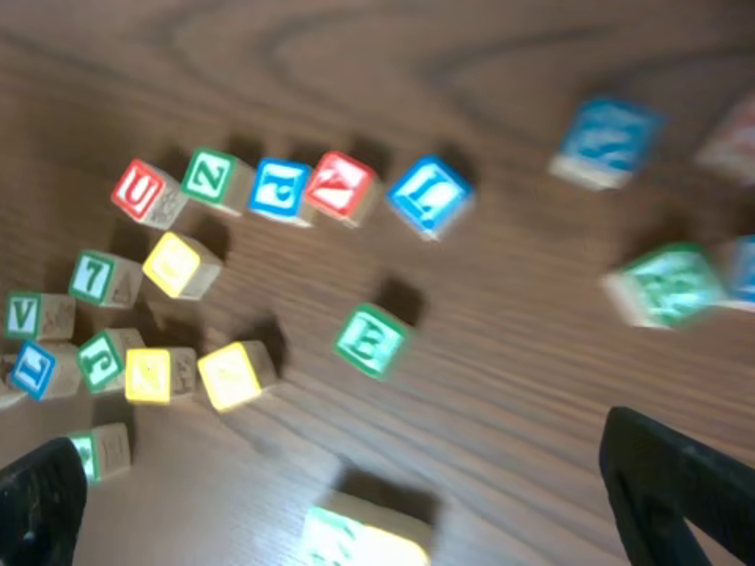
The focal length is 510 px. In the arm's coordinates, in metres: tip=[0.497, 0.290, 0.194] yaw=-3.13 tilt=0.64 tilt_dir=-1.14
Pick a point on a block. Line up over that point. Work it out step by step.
Block: pixel (615, 128)
Going straight down, the gripper lands at: (432, 396)
Gap right in the picture ≈ 0.092 m
Gap up in the picture ≈ 0.127 m
Picture right, in the arm's axes = (cos(yaw), sin(yaw)) = (cos(-3.13), sin(-3.13)) = (-1.000, -0.012)
Picture up, in the arm's axes = (-sin(yaw), cos(yaw)) = (0.012, -1.000)
Move = gap right · picture right + gap up · picture up = 0.092 · (-1.000, -0.012) + 0.127 · (0.012, -1.000) = (-0.090, -0.128) m
Target = tip + move = (0.497, 0.290) + (-0.090, -0.128) = (0.407, 0.162) m
Length of the move = √((-0.090)² + (-0.128)²) = 0.156 m
Lined up to begin with (within 0.02 m)? 0.156 ≥ 0.02, so no
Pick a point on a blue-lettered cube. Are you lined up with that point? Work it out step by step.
Blue-lettered cube: pixel (430, 197)
Going straight down, the gripper lands at: (432, 396)
Gap right in the picture ≈ 0.005 m
Gap up in the picture ≈ 0.102 m
Picture right, in the arm's axes = (cos(yaw), sin(yaw)) = (cos(-3.13), sin(-3.13)) = (-1.000, -0.012)
Picture up, in the arm's axes = (-sin(yaw), cos(yaw)) = (0.012, -1.000)
Move = gap right · picture right + gap up · picture up = 0.005 · (-1.000, -0.012) + 0.102 · (0.012, -1.000) = (-0.004, -0.102) m
Target = tip + move = (0.497, 0.290) + (-0.004, -0.102) = (0.493, 0.188) m
Length of the move = √((-0.004)² + (-0.102)²) = 0.102 m
Lined up (within 0.02 m)? 0.102 ≥ 0.02, so no
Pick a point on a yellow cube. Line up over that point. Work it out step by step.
Yellow cube: pixel (238, 368)
Going straight down, the gripper lands at: (432, 396)
Gap right in the picture ≈ -0.103 m
Gap up in the picture ≈ 0.014 m
Picture right, in the arm's axes = (cos(yaw), sin(yaw)) = (cos(-3.13), sin(-3.13)) = (-1.000, -0.012)
Picture up, in the arm's axes = (-sin(yaw), cos(yaw)) = (0.012, -1.000)
Move = gap right · picture right + gap up · picture up = -0.103 · (-1.000, -0.012) + 0.014 · (0.012, -1.000) = (0.103, -0.013) m
Target = tip + move = (0.497, 0.290) + (0.103, -0.013) = (0.600, 0.277) m
Length of the move = √(0.103² + (-0.013)²) = 0.104 m
Lined up to begin with (within 0.02 m)? 0.104 ≥ 0.02, so no
